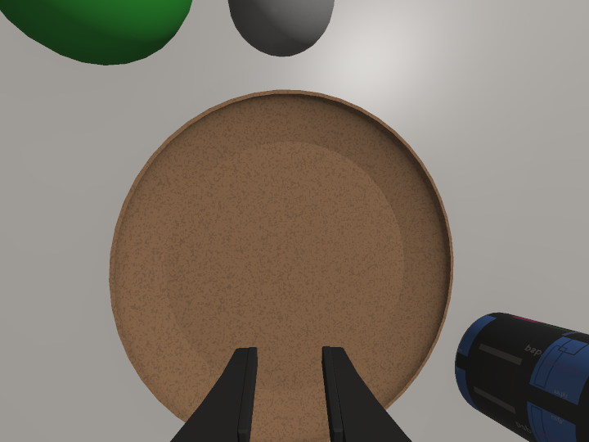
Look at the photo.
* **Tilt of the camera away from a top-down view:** 17°
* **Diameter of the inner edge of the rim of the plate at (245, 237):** 5.8 in
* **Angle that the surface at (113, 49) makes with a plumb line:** 7°
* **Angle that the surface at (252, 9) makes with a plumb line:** 28°
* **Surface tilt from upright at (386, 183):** 68°
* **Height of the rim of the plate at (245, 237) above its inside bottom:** 0.5 in
